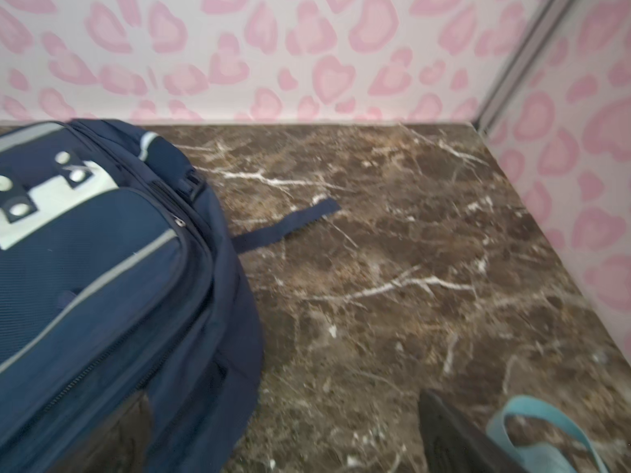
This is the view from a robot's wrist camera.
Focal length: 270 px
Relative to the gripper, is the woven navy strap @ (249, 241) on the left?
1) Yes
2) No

1

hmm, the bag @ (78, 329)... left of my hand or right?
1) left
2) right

1

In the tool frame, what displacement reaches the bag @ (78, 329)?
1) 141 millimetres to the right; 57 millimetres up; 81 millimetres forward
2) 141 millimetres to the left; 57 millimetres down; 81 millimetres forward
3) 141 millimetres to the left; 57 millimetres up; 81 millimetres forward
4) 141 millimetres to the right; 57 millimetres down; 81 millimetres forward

2

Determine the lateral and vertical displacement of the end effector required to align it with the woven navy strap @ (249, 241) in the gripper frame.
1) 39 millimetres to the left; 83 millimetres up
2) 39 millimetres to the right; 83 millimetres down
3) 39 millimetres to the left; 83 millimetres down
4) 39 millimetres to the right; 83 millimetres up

3

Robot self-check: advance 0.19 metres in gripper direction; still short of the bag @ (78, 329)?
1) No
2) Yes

1

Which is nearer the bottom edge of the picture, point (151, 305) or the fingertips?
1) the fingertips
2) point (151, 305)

1

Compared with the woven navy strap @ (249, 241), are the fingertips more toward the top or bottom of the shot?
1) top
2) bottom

2

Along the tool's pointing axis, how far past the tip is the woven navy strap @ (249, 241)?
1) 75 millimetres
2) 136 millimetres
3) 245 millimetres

3

